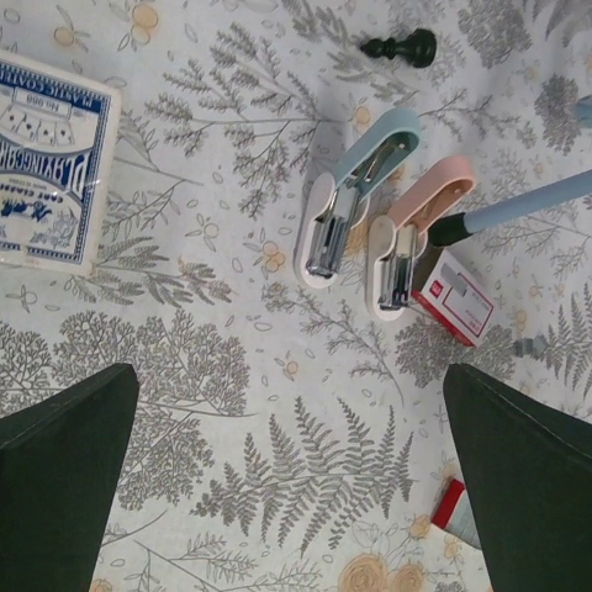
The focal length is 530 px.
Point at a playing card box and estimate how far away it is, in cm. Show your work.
Location: (20, 202)
Edge pixels: (10, 263), (45, 66)
Size in the image = √((45 - 10)² + (263 - 66)²) = 200 px
True size ≈ 8.8 cm
Depth = focal length × true size / size in the image = 530 × 8.8 / 200 = 23.3 cm
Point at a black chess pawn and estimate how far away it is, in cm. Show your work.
Location: (416, 48)
Edge pixels: (360, 48), (435, 48)
Size in the image = 435 - 360 = 75 px
True size ≈ 4.8 cm
Depth = focal length × true size / size in the image = 530 × 4.8 / 75 = 33.9 cm
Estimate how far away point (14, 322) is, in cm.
24.9
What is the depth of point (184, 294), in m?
0.287
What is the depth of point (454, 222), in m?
0.347
